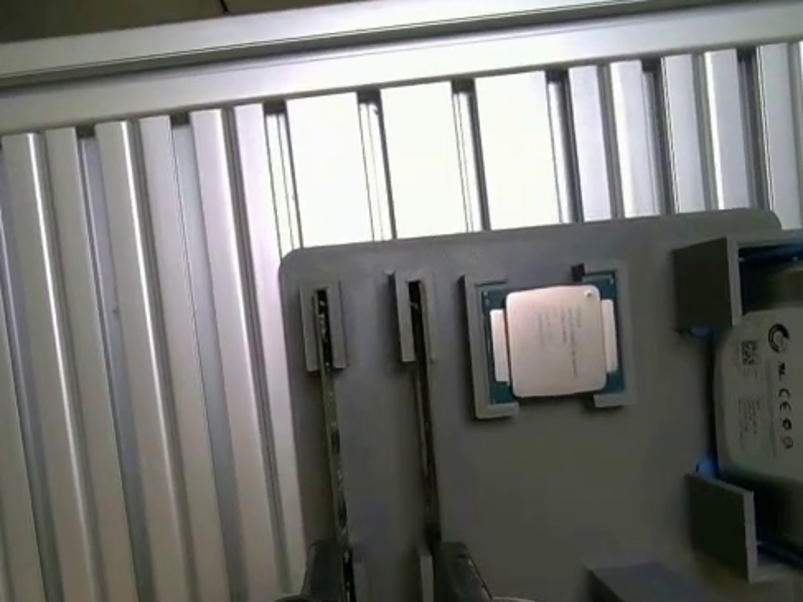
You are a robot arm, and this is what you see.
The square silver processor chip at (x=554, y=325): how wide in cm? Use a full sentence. Side to side, the width of the square silver processor chip at (x=554, y=325) is about 3.8 centimeters.
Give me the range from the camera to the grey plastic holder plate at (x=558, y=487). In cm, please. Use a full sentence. The grey plastic holder plate at (x=558, y=487) has a depth from the camera of 26.9 centimeters.
